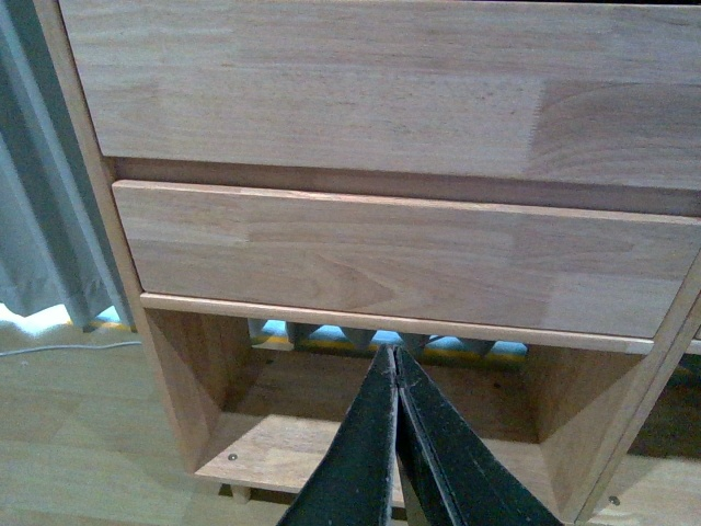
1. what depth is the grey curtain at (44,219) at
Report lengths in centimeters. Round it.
around 93 centimeters
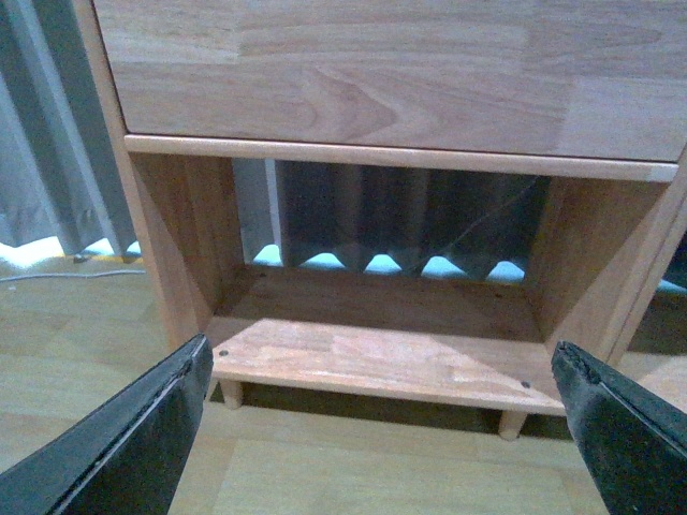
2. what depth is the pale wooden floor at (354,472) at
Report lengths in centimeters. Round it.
around 65 centimeters
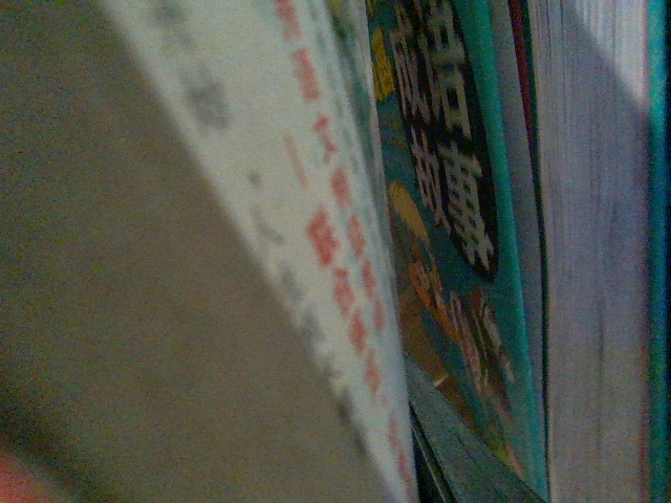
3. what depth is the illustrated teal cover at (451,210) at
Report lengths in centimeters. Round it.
around 13 centimeters
